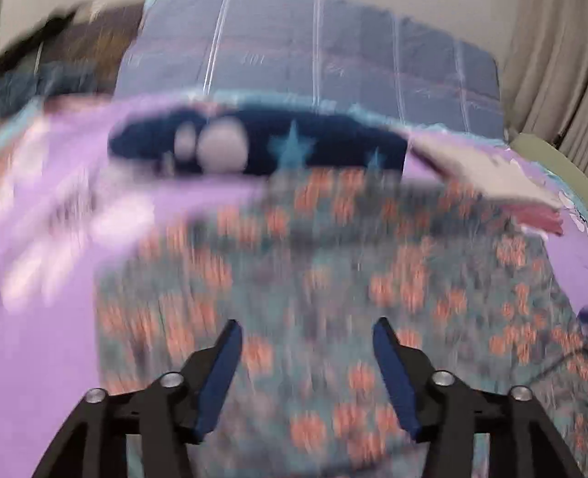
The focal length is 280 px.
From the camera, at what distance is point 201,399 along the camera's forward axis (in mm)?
67

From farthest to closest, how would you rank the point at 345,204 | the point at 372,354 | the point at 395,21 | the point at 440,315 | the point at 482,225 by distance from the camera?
the point at 395,21 → the point at 482,225 → the point at 345,204 → the point at 440,315 → the point at 372,354

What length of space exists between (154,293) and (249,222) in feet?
0.293

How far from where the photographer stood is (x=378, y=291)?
0.201 m

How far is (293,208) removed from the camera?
0.223m

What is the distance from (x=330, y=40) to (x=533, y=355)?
95.0 cm

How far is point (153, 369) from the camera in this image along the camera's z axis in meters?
0.130

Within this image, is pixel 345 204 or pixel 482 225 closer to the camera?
pixel 345 204

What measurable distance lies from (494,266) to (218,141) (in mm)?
333

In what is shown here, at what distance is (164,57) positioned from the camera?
0.621 m

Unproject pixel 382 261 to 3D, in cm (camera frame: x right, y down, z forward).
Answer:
(7.2, 1.8, 22.2)

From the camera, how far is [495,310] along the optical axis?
198mm

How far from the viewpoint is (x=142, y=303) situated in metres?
0.161

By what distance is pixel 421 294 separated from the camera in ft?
0.668

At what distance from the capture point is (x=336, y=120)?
0.311 m

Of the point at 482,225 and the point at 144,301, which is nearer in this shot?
the point at 144,301

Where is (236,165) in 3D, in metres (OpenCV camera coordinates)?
(-0.067, -0.085, 0.314)

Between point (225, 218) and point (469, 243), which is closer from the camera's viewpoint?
point (225, 218)

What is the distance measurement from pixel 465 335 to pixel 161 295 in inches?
8.72

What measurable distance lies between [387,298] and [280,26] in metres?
0.885

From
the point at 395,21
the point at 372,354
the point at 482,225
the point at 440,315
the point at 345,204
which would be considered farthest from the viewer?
the point at 395,21

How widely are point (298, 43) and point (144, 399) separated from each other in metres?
0.927

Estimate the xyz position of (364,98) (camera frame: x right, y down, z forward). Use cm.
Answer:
(21.3, -44.3, 78.5)
